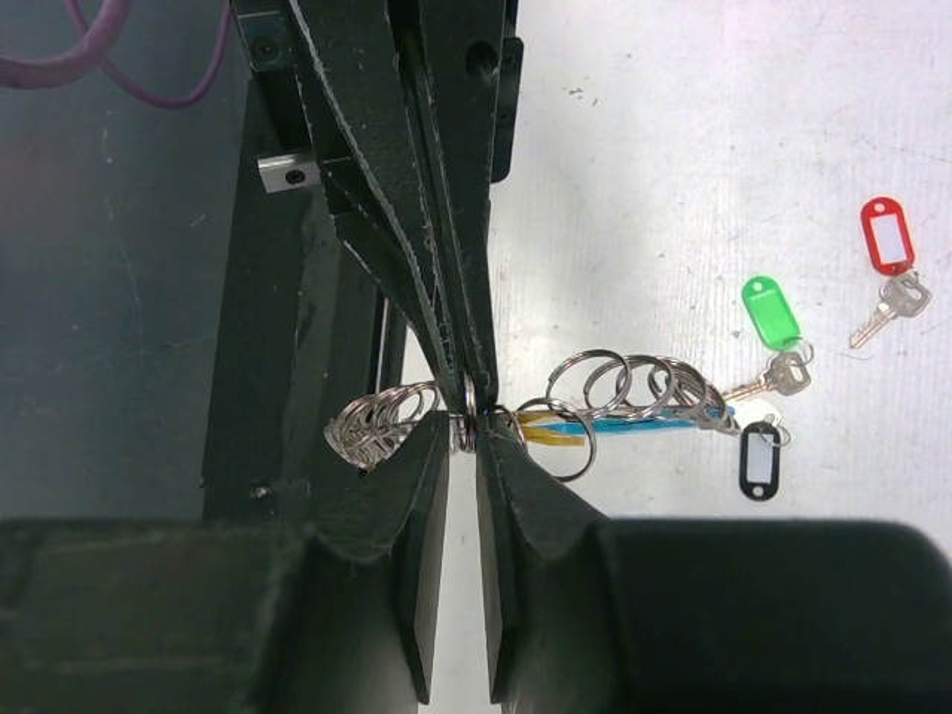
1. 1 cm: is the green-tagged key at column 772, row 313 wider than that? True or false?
True.
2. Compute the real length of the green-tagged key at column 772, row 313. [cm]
5.1
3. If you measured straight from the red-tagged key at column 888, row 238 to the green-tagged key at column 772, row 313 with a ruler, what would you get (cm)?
8.0
